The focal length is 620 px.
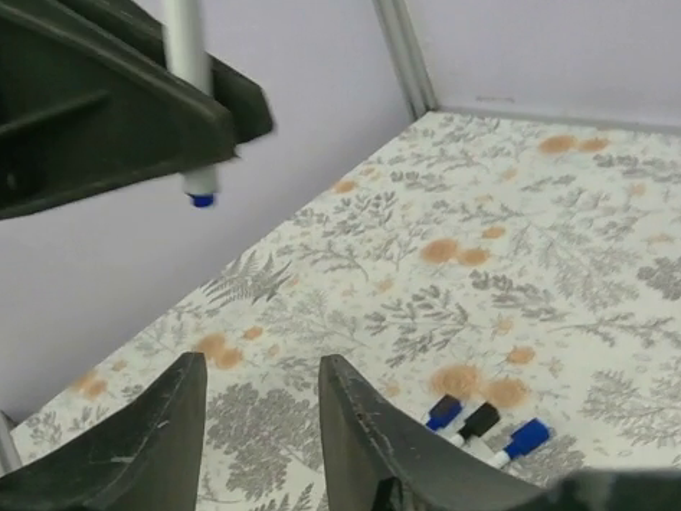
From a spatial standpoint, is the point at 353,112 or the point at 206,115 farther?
the point at 353,112

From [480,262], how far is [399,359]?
0.445 feet

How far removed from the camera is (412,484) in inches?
2.83

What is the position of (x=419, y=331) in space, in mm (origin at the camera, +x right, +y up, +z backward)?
(69, -69, -567)

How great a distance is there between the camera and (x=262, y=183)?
0.850 metres

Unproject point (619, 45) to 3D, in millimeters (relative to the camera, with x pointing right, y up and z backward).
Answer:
(288, 218, -700)

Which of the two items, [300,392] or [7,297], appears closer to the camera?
[300,392]

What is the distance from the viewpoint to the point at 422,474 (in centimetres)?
7.7

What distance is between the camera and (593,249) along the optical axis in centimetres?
57.7

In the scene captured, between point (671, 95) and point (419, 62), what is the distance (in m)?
0.346

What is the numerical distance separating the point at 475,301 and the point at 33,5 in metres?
0.477

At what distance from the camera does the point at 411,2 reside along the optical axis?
878 mm

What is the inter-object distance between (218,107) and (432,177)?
0.643m

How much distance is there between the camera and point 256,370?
599 millimetres

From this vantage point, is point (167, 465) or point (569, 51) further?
point (569, 51)

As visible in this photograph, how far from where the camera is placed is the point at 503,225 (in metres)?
0.651

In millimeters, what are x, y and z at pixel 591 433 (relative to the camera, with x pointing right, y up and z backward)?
(166, -120, -431)

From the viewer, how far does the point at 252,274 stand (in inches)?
29.44

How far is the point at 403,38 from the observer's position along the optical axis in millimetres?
908

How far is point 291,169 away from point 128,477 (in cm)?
81.5

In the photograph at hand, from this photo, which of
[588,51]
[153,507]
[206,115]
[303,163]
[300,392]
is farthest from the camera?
[303,163]

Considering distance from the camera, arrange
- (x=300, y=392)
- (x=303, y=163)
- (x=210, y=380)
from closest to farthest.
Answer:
1. (x=300, y=392)
2. (x=210, y=380)
3. (x=303, y=163)

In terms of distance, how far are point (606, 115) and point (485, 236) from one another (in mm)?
244
